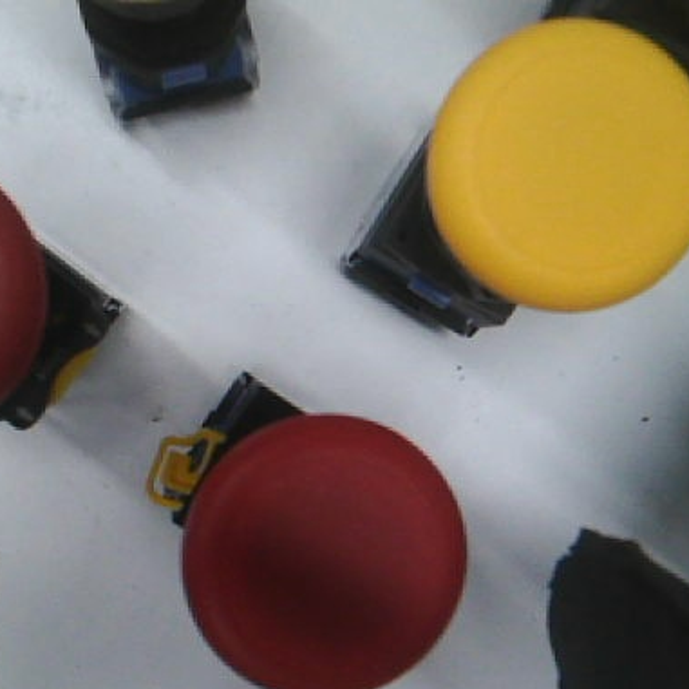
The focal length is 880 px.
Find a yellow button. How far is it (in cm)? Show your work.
Position in the image: (572, 161)
Edge pixels: (468, 269), (675, 62)
Apparent size = sqrt((675 - 468)**2 + (269 - 62)**2) = 293 px
Actual size ~ 3.8 cm
Distance = focal length * actual size / apparent size = 880 * 3.8 / 293 = 11.4 cm
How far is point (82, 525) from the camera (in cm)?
18.9
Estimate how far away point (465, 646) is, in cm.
19.7
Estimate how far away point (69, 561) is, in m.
0.190
